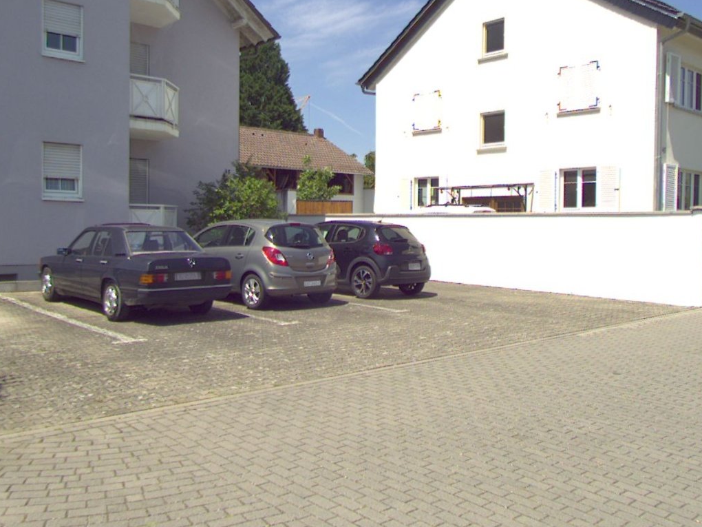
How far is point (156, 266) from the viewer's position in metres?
9.35

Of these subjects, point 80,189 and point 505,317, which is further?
point 80,189

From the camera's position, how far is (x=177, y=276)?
31.4 ft

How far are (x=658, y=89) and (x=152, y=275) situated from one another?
1470 cm

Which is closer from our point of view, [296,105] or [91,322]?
[91,322]

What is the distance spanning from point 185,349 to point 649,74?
1551 centimetres

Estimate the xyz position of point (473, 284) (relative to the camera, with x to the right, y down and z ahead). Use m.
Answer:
(2.85, 0.48, 16.12)

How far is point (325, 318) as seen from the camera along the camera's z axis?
10316mm

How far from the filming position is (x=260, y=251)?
1130 centimetres

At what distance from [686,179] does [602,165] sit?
8.88ft

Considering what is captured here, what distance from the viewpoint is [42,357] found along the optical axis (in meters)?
7.10

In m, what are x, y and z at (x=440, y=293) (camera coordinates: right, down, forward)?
(1.84, 0.59, 14.32)

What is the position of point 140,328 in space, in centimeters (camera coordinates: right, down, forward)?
(-285, 84, 913)

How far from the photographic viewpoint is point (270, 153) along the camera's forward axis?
35.2 meters

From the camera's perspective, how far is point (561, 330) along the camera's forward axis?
32.1 feet

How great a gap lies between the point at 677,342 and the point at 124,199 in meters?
13.1

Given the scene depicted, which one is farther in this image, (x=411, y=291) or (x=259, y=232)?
(x=411, y=291)

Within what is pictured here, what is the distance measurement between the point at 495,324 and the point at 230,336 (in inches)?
155

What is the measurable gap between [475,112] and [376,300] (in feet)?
38.0

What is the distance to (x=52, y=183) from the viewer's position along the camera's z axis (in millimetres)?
14113

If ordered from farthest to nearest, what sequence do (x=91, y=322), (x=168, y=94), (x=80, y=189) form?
(x=168, y=94)
(x=80, y=189)
(x=91, y=322)

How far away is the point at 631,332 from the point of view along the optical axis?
9831mm

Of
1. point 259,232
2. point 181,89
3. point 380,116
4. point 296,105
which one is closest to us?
point 259,232
